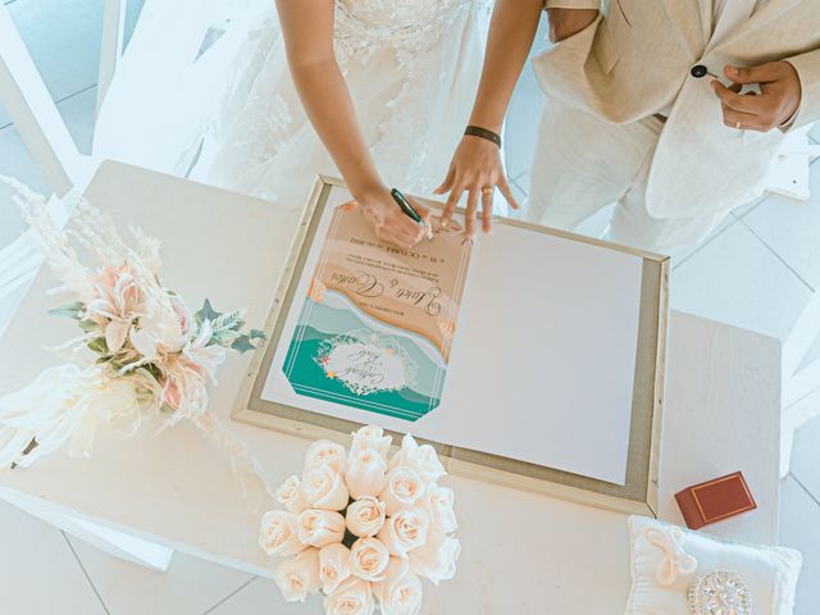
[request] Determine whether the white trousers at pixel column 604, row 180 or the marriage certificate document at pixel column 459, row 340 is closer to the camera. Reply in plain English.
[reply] The marriage certificate document is in front.
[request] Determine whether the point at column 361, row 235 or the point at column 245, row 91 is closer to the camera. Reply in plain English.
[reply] The point at column 361, row 235 is in front.
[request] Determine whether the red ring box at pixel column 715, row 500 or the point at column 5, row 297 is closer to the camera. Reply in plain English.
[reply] The red ring box at pixel column 715, row 500 is in front.
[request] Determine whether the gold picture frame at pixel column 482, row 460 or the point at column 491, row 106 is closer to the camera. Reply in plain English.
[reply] The gold picture frame at pixel column 482, row 460 is in front.
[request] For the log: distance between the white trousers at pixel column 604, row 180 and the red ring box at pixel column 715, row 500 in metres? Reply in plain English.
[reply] Roughly 0.61 meters in a straight line.
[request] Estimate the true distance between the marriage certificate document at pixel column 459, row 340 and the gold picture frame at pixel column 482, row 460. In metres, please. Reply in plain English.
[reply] About 0.15 meters apart.
